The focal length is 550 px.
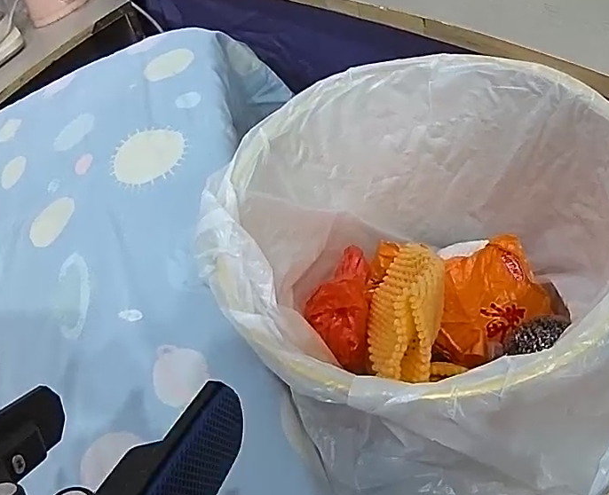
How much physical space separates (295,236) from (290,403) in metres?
0.128

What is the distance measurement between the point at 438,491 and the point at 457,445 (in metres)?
0.066

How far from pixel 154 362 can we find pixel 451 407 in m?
0.171

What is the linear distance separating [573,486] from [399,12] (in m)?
0.350

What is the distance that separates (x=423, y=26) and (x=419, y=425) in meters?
0.294

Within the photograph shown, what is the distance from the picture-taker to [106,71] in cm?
54.0

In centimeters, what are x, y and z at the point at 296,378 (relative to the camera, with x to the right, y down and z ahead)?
(-0.5, 5.6, 23.7)

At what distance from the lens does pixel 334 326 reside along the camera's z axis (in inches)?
14.29

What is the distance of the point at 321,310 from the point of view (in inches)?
14.55

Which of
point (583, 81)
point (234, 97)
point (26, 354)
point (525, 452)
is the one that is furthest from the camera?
point (234, 97)

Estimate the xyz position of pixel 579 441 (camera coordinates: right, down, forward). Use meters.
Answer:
(0.129, 0.098, 0.233)

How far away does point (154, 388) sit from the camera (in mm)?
288

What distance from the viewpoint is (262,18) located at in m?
0.701

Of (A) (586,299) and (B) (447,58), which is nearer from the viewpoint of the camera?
(A) (586,299)

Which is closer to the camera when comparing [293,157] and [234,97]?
[293,157]

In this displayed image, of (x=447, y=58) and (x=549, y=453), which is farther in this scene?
(x=447, y=58)

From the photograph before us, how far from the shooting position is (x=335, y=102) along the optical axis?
369 millimetres

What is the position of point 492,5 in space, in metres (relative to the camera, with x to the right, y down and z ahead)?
(0.132, -0.183, 0.367)

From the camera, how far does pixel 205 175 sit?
1.280 feet

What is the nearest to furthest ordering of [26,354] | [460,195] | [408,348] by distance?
[408,348]
[26,354]
[460,195]

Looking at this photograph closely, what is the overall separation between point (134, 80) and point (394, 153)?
0.897 feet

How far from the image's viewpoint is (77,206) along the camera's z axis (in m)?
0.404

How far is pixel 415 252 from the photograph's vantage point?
1.145 feet
